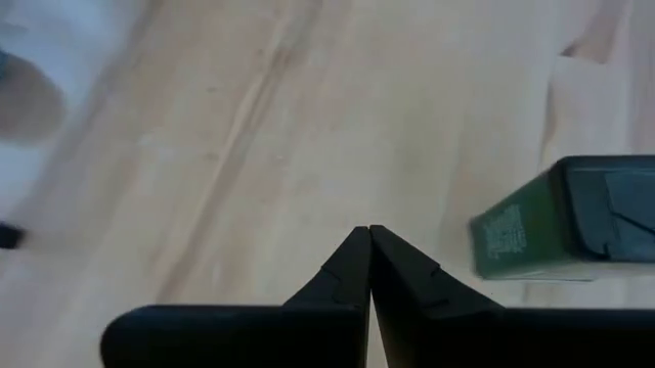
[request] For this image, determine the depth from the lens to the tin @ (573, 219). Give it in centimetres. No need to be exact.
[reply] 10 cm
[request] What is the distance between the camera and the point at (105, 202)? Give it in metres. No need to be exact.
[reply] 0.20 m
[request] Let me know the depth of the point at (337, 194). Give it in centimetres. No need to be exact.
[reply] 19 cm
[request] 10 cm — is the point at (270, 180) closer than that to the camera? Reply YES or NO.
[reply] NO
